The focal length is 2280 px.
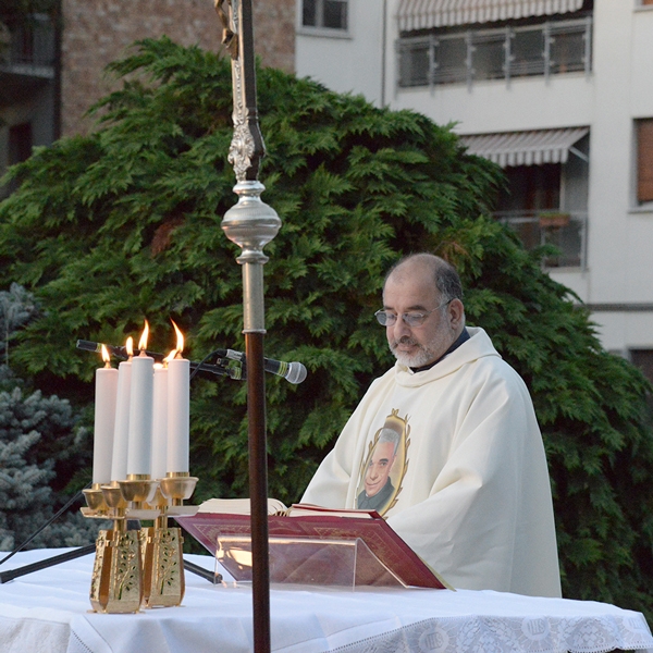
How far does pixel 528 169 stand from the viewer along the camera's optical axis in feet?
125

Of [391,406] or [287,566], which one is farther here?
[391,406]

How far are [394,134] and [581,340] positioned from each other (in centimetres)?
152

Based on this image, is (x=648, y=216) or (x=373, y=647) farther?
(x=648, y=216)

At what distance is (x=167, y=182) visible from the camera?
480 inches

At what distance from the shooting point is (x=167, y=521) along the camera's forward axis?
15.0 feet

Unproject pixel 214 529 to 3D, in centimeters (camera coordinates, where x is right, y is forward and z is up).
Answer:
(-27, 545, -49)

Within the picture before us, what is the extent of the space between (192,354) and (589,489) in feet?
7.00

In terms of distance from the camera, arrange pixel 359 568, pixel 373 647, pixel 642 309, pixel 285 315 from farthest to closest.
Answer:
pixel 642 309 → pixel 285 315 → pixel 359 568 → pixel 373 647

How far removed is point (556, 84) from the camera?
3686cm

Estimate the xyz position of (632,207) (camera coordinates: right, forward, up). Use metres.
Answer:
(4.75, 35.36, 1.85)

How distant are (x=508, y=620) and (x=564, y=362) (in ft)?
23.8

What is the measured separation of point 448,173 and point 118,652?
8977mm

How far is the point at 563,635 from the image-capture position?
466 centimetres

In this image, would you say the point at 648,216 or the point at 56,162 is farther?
the point at 648,216

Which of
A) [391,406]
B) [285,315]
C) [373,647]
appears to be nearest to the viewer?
[373,647]

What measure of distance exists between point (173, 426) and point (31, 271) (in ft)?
28.0

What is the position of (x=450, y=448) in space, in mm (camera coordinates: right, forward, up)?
(409, 7539, -405)

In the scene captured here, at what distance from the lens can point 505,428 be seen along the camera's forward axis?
707 centimetres

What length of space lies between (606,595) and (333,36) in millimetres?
27965

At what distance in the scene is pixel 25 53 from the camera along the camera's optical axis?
118 ft

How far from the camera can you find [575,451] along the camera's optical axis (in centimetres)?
1140

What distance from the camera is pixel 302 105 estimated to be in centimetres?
1268
